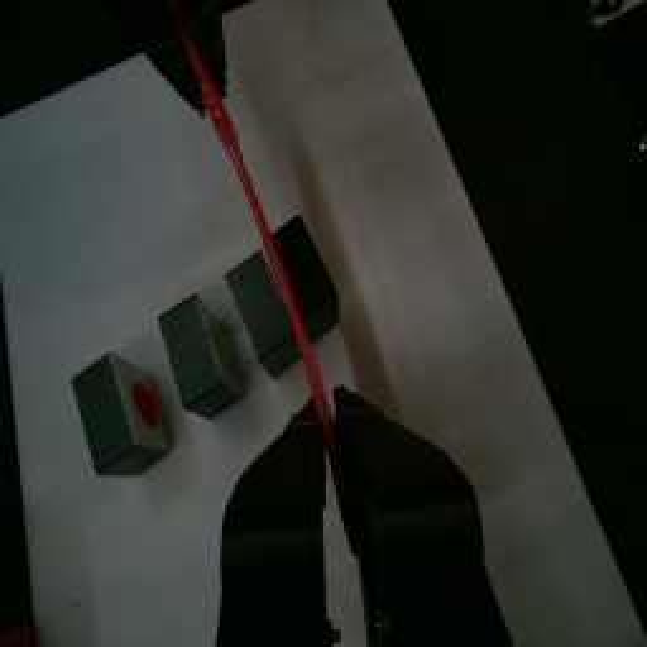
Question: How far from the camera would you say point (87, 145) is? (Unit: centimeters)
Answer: 24.2 centimeters

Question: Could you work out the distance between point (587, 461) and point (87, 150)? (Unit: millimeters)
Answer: 306 millimeters

